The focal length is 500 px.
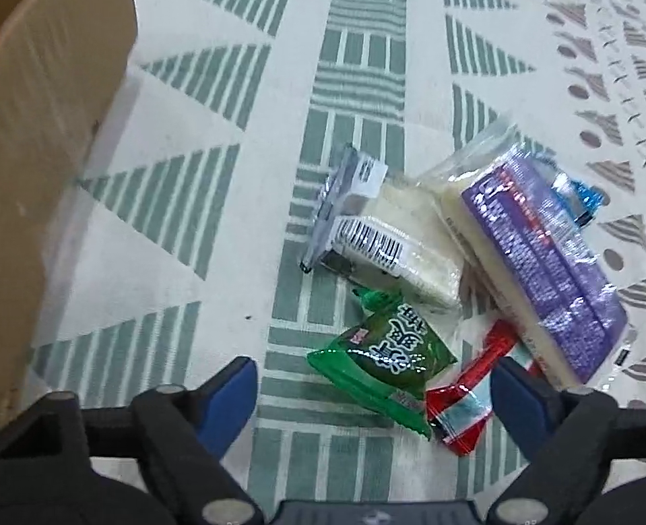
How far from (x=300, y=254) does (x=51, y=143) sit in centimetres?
11.2

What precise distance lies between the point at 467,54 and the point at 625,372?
0.22 m

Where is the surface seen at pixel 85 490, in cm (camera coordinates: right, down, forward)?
(-3.5, 3.3, 6.2)

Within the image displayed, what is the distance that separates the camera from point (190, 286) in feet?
0.65

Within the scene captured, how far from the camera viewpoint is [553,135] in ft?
0.94

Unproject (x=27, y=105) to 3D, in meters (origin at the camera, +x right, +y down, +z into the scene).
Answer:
(-0.094, -0.048, 0.133)

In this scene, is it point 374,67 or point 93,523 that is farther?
point 374,67

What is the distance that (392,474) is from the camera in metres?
0.18

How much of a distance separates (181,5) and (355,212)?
19.0 centimetres

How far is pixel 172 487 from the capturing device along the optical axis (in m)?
0.07

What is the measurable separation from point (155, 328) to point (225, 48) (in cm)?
16.6

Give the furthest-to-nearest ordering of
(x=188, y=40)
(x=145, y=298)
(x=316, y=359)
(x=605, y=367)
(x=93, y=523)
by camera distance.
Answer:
(x=188, y=40) → (x=605, y=367) → (x=145, y=298) → (x=316, y=359) → (x=93, y=523)

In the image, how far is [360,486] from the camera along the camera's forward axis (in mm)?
175

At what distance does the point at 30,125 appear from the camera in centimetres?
13.7

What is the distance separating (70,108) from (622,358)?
27.8cm

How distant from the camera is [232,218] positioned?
217mm

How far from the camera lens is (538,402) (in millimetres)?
104

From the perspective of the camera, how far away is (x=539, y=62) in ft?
1.05

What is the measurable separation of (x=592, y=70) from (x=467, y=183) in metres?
0.24

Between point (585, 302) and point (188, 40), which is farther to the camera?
point (188, 40)

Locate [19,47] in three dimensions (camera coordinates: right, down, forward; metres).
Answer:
(-0.092, -0.062, 0.119)

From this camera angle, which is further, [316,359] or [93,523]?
[316,359]

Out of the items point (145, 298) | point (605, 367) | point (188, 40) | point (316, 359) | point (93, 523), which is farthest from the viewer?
point (188, 40)
